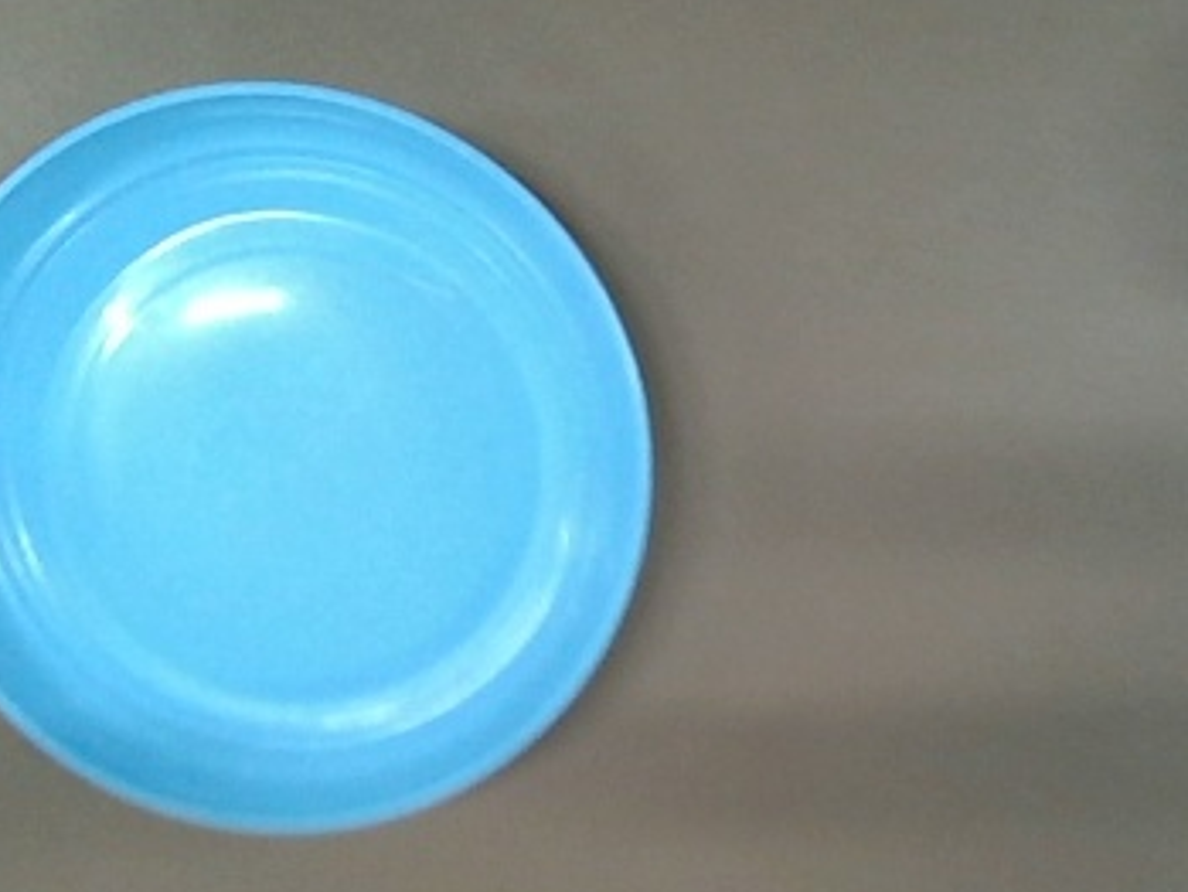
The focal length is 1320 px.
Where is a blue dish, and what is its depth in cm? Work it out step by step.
Location: (274, 413)
Edges: (272, 86), (272, 829)
Span in the image = 829 - 86 = 743 px
Physical span: about 20.0 cm
Distance = focal length * physical span / span in the image = 1320 * 20.0 / 743 = 35.5 cm
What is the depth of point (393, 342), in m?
0.36
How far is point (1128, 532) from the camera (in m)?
0.38
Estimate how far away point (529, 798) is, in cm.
38.9
